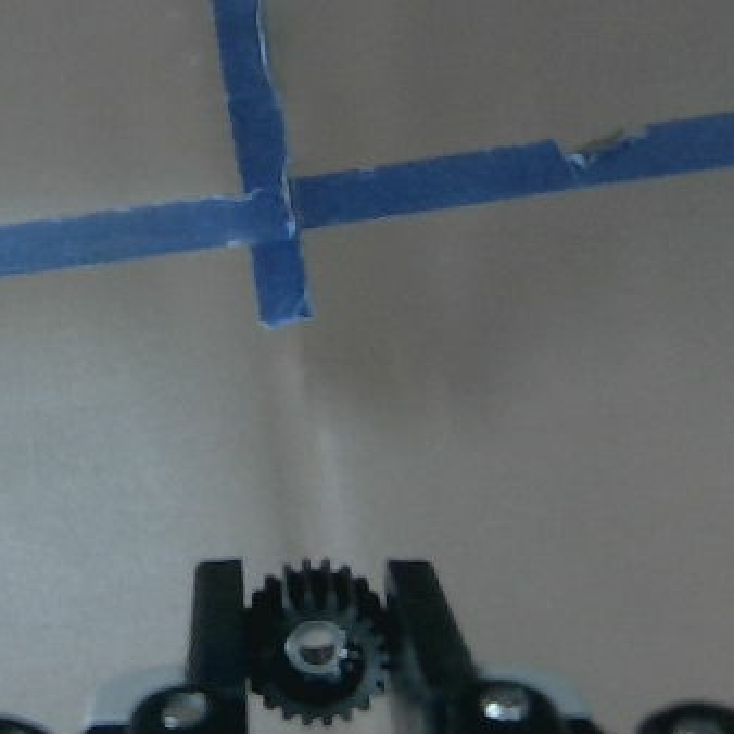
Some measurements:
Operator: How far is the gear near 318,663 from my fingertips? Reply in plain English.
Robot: The gear near 318,663 is located 1.7 cm from the end effector's fingertips.
